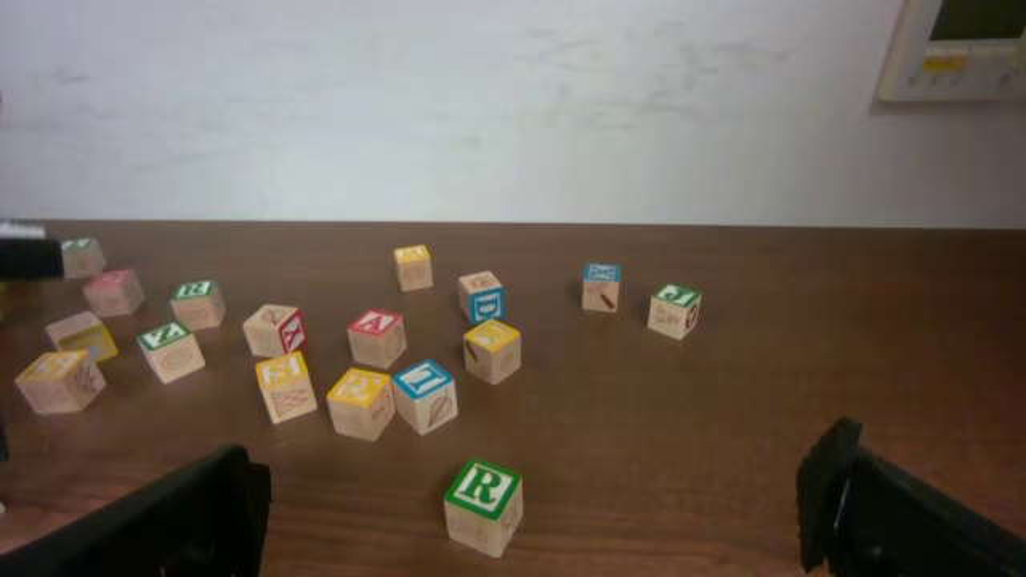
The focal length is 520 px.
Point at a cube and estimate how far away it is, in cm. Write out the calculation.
Location: (483, 502)
Edge pixels: (467, 545), (500, 467)
Size in the image = sqrt((500 - 467)^2 + (545 - 467)^2) = 85 px
True size ≈ 4.2 cm
Distance = focal length * true size / size in the image = 520 * 4.2 / 85 = 25.7 cm
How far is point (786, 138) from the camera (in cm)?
55.7
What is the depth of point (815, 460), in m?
0.09
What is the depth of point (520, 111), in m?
0.57
